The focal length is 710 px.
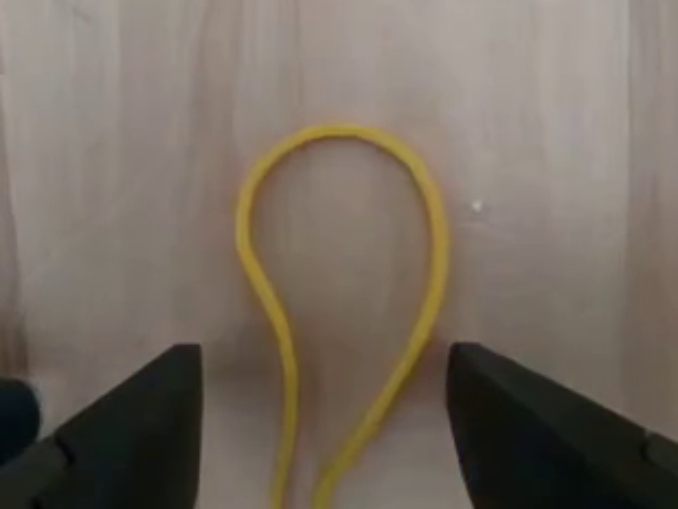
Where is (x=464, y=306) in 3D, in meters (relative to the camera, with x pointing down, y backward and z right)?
(0.008, -0.111, 0.019)

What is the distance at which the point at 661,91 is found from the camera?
10.7cm

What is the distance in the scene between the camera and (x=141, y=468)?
68mm

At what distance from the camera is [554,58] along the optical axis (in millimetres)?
106

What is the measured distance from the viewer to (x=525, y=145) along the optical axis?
10.8 cm

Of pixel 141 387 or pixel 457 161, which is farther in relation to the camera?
pixel 457 161

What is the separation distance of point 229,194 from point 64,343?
36 mm

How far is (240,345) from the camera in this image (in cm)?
11.1

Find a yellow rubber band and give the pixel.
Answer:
(334, 411)

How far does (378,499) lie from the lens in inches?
4.53

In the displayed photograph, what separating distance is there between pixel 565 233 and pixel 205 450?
65 millimetres

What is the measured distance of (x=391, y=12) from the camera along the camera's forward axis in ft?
0.344

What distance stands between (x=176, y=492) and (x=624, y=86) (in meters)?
0.083

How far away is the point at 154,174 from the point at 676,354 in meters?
0.083

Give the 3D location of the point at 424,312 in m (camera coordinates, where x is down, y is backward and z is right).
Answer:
(0.009, -0.111, 0.013)

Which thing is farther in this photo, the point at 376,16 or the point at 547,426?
the point at 376,16

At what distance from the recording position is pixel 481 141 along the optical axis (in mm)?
107
